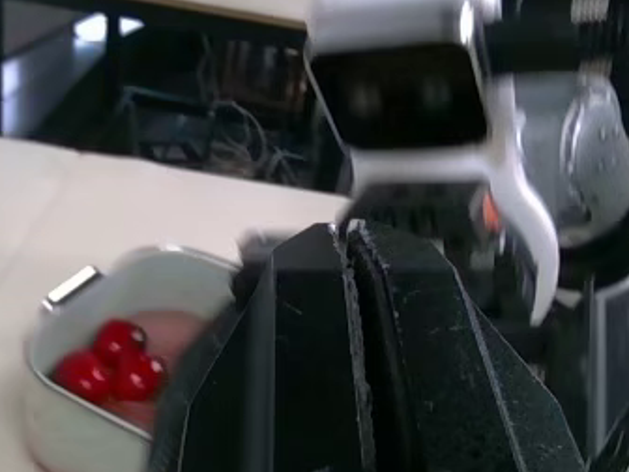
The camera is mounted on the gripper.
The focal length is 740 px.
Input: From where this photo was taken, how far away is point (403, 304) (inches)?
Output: approximately 2.9 in
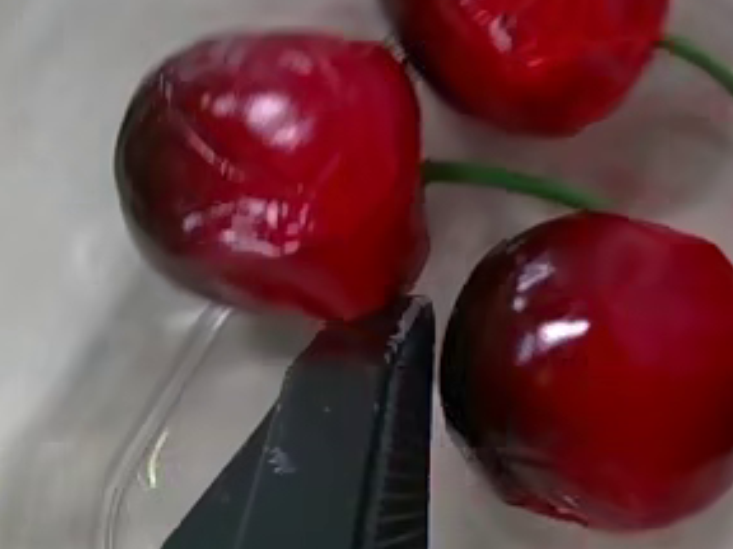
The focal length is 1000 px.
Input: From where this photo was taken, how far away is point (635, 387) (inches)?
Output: approximately 3.5 in
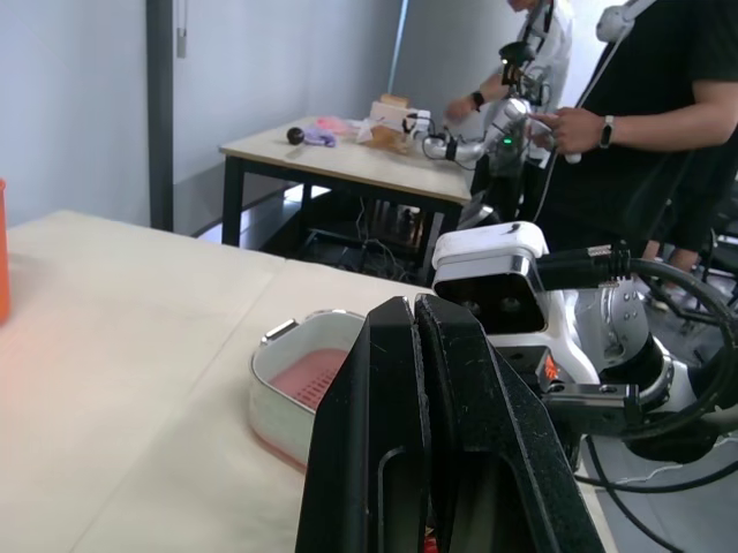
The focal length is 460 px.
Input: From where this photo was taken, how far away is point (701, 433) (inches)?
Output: approximately 12.2 in
